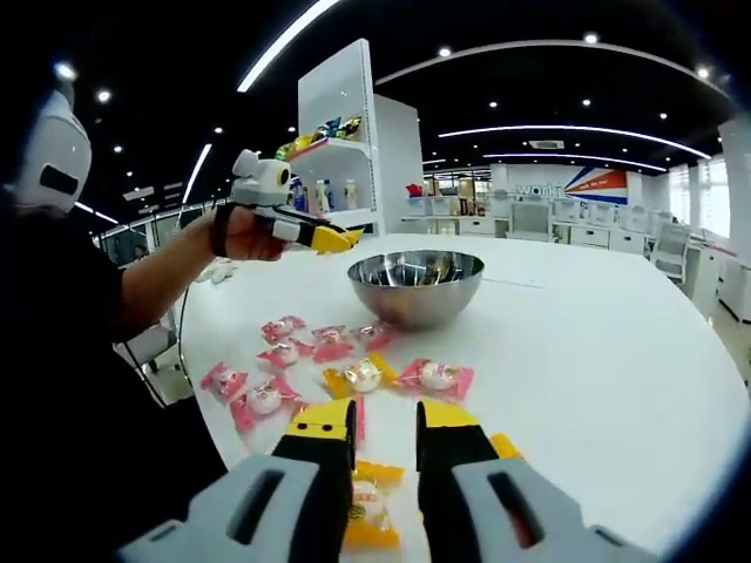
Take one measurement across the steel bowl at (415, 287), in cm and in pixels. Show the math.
Real size ≈ 15.5 cm
Opposite edges: (357, 293), (478, 285)
Apparent size = √((478 - 357)² + (293 - 285)²) = 121 px
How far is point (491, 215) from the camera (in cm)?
227.5
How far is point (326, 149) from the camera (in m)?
1.09
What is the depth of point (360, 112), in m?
1.17
